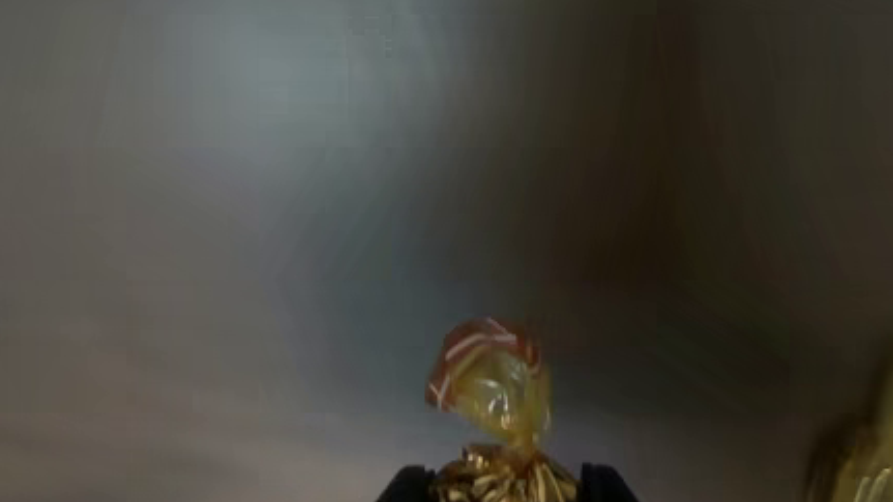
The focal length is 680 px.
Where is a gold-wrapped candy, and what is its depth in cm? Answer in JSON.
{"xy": [510, 500], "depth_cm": 8.5}
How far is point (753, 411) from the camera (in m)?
0.141
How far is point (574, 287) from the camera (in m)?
0.135
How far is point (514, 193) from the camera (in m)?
0.130
